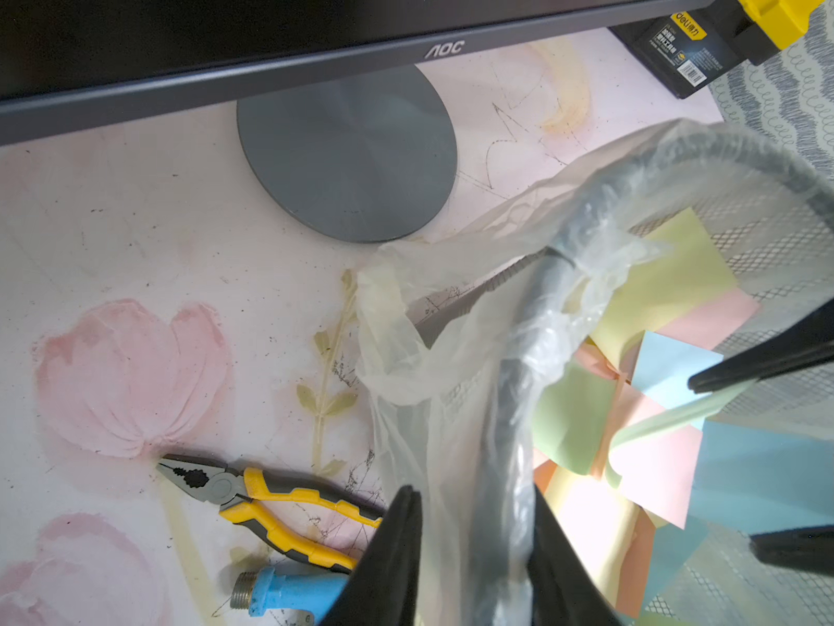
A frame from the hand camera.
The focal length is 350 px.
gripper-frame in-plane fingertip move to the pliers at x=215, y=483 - Left by 18 centimetres, then down by 13 centimetres
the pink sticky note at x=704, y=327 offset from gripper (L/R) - Right by 13 centimetres
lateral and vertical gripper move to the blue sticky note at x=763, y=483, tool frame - Right by 16 centimetres, then down by 8 centimetres
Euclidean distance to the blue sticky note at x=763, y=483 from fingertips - 19 centimetres
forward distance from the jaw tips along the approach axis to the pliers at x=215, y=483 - 11 centimetres
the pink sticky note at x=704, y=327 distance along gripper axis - 10 centimetres
